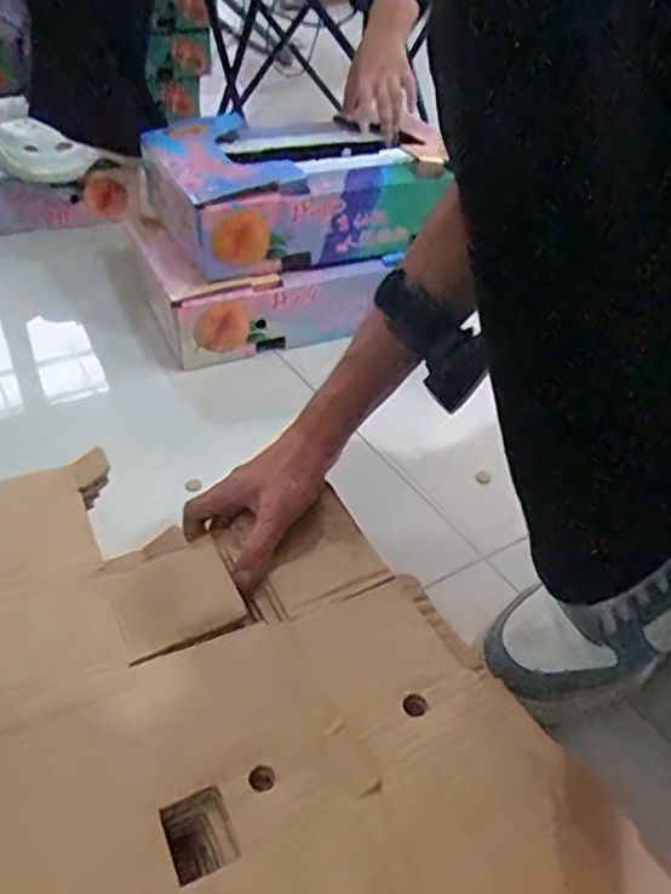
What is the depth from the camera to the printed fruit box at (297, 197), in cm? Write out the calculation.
Opposite edges: (154, 215), (451, 175)
Real span across the line of sight ~ 37.2 cm
Span in the image = sqrt((451 - 154)**2 + (215 - 175)**2) = 300 px
Focal length ~ 710 px
Depth = focal length * real span / span in the image = 710 * 37.2 / 300 = 88.0 cm
